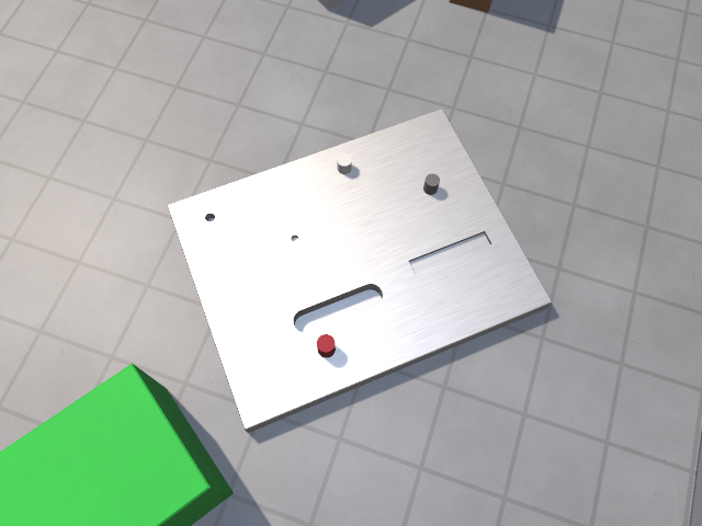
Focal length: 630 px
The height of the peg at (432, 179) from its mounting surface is 12 mm.
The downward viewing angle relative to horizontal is 68°.
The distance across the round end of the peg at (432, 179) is 9 mm.
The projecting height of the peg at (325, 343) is 14 mm.
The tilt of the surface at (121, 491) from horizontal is 0°.
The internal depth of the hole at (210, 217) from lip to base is 7 mm.
